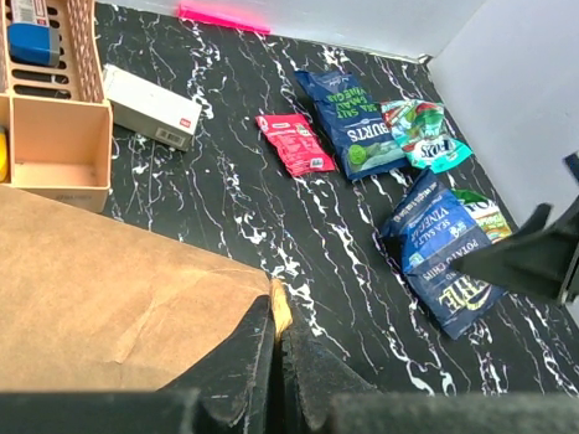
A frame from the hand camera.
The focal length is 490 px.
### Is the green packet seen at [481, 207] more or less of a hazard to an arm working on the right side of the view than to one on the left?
more

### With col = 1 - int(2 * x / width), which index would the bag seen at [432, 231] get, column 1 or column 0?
column 0

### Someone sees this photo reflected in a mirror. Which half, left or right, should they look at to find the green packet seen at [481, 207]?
left

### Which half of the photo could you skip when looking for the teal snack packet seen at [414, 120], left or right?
left

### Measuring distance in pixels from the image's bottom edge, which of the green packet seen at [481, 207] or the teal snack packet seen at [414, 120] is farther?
the teal snack packet

